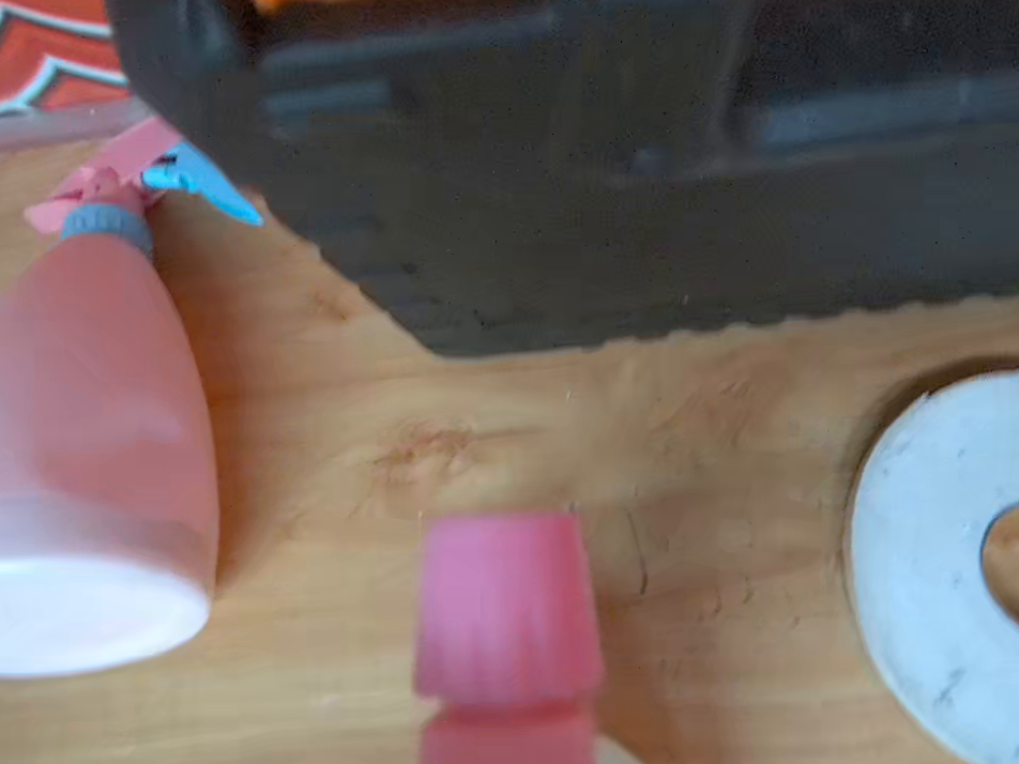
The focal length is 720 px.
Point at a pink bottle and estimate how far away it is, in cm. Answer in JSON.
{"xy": [42, 567], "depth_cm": 18.1}
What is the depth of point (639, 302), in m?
0.215
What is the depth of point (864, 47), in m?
0.119
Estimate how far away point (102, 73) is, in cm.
32.5
